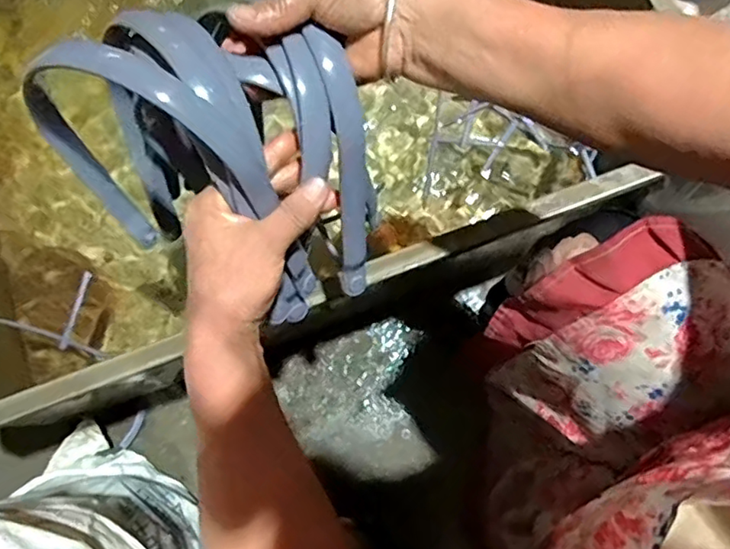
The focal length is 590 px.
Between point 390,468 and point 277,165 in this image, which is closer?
point 277,165

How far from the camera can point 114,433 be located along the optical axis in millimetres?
787

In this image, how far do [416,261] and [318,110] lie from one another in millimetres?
220

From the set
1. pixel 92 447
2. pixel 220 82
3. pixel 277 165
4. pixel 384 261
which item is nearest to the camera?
pixel 220 82

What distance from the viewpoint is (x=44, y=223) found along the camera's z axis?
762mm

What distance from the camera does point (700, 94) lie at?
29.2cm

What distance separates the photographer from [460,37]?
0.330 meters

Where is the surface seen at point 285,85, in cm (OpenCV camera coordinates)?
(-4.8, -11.4, 35.5)

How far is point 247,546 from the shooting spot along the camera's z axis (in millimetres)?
289

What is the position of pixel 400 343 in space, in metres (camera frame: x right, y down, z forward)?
(0.049, 0.095, 0.811)

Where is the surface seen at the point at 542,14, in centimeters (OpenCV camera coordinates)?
(9.6, -14.0, 32.0)

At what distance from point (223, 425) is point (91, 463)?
50.1 centimetres

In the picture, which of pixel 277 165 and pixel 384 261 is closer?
pixel 277 165

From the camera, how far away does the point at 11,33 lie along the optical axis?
726 mm

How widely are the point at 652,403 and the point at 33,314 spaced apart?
710 millimetres

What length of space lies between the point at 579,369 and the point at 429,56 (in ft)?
0.698

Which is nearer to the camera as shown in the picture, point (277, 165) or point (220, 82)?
point (220, 82)

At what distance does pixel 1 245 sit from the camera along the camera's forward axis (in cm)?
73.7

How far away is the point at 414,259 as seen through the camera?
0.548 metres

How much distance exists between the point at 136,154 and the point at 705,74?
0.386m

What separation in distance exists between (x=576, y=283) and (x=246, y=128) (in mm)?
209

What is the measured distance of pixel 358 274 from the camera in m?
0.445

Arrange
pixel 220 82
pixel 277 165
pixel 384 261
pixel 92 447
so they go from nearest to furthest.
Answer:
pixel 220 82 < pixel 277 165 < pixel 384 261 < pixel 92 447
